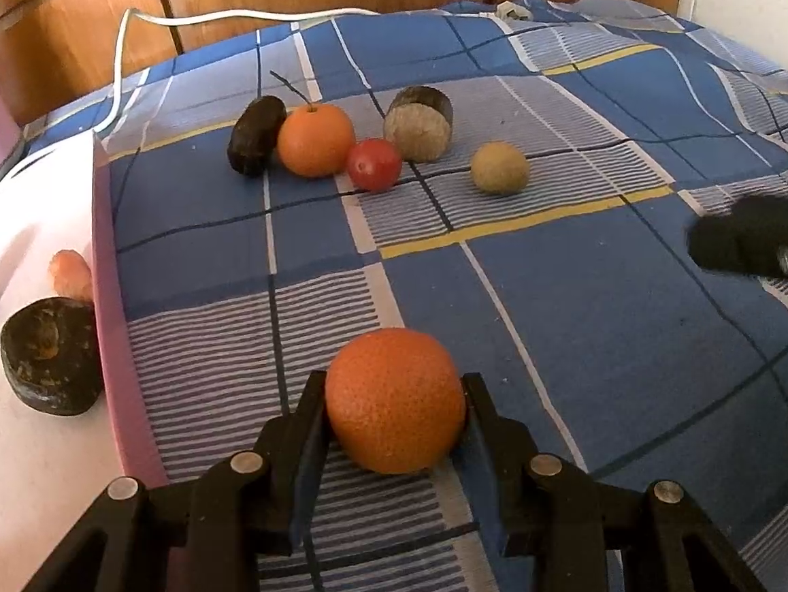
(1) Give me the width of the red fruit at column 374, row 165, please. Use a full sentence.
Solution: The estimated width of the red fruit at column 374, row 165 is 0.025 meters.
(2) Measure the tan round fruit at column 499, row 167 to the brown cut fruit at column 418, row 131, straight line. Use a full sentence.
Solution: The real-world distance between the tan round fruit at column 499, row 167 and the brown cut fruit at column 418, row 131 is approximately 0.045 meters.
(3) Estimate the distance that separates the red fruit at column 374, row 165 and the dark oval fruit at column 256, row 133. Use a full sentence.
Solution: A straight line from the red fruit at column 374, row 165 to the dark oval fruit at column 256, row 133 would be 0.064 meters long.
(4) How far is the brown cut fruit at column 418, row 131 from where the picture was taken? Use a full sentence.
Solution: The z-distance from the camera to the brown cut fruit at column 418, row 131 is 0.198 meters.
